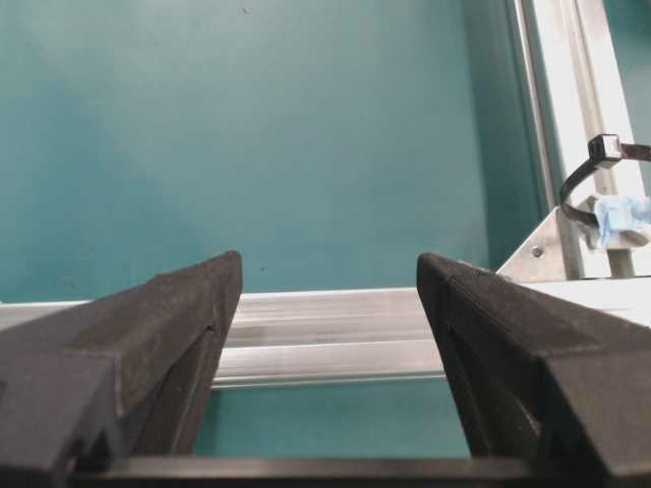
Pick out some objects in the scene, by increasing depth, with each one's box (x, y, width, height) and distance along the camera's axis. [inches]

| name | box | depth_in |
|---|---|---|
| black cable tie | [559, 134, 92, 93] | 6.7 |
| silver aluminum rail | [0, 278, 651, 110] | 8.9 |
| blue tape piece | [594, 195, 57, 52] | 9.0 |
| silver aluminum rail | [509, 0, 142, 279] | 10.3 |

